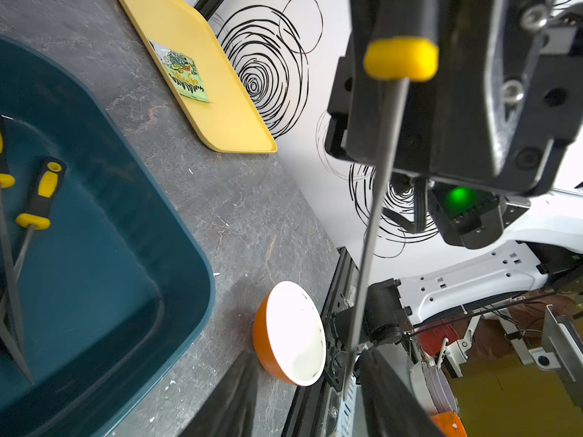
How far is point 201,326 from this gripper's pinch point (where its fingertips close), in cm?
13.2

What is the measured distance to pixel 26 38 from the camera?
0.27m

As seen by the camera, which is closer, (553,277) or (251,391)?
(251,391)

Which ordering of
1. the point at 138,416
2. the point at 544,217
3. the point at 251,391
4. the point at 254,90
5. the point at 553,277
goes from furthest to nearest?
the point at 254,90 > the point at 553,277 > the point at 544,217 > the point at 138,416 > the point at 251,391

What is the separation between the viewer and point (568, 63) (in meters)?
0.08

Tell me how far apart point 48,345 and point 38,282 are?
0.04 metres

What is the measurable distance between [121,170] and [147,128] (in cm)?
15.2

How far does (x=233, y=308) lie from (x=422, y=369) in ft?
2.20

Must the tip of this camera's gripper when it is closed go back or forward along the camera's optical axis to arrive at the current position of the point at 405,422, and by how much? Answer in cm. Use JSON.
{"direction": "back", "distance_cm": 3.8}

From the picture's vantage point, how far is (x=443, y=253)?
66.5 cm

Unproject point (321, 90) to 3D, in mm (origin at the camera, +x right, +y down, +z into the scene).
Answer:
(85, -323, 658)

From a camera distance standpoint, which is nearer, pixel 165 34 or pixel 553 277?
pixel 553 277

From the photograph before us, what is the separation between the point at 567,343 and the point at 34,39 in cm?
100.4

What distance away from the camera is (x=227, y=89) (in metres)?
0.58

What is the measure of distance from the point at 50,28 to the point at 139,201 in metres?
0.25

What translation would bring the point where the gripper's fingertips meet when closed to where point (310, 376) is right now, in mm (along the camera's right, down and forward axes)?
(17, 129, 201)

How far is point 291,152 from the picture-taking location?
2.399 ft

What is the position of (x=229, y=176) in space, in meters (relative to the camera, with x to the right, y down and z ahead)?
(-0.108, -0.069, 0.444)

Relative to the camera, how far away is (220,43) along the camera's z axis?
2.338 ft

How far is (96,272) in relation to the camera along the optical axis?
218 millimetres

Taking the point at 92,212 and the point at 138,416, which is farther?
the point at 92,212

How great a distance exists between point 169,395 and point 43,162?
0.21 metres

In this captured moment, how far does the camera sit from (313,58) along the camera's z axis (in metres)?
0.64

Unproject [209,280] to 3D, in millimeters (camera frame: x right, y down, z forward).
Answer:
(-73, 52, 225)

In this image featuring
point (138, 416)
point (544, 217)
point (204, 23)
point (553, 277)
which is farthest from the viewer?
point (204, 23)

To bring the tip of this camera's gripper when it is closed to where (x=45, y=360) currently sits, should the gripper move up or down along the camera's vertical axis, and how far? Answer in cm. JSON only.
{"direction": "down", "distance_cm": 3.7}

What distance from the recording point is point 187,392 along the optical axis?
9.08 inches
